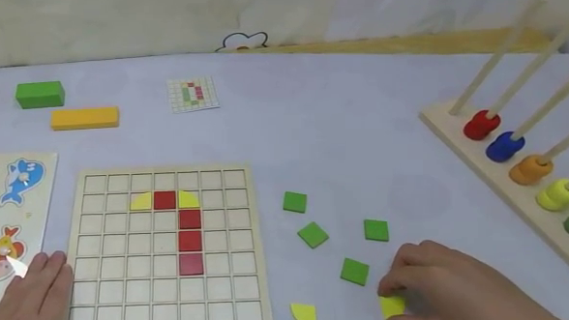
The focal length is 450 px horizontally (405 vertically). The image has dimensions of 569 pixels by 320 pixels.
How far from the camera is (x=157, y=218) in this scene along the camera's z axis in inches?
20.56

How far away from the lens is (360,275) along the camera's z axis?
527mm

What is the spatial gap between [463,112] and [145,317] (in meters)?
0.492

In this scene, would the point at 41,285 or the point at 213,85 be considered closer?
the point at 41,285

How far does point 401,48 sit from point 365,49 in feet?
0.206

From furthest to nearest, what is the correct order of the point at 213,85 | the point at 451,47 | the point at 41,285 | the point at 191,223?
the point at 451,47, the point at 213,85, the point at 191,223, the point at 41,285

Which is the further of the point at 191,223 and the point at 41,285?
the point at 191,223

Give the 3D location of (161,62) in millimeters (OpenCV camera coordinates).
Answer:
(-190, -169, 674)

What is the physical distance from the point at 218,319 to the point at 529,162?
40.0cm

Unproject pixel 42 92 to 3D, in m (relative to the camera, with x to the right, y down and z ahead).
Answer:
(-0.334, -0.104, 0.573)

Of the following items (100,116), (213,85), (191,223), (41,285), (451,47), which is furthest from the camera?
(451,47)

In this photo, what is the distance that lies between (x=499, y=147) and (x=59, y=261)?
540mm

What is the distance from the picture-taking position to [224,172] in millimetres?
570

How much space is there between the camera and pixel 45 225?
0.497 meters

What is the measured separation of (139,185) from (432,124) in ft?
1.303

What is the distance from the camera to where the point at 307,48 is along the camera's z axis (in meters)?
0.730

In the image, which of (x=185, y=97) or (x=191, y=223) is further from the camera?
(x=185, y=97)

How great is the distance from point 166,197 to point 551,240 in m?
0.432

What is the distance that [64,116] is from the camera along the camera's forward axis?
0.570 m

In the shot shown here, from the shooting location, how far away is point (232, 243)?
521 millimetres

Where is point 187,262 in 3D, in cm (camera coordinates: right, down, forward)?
(-10.8, 12.8, 50.0)

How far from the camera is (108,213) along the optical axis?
1.692 ft

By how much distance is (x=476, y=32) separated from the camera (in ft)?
2.593
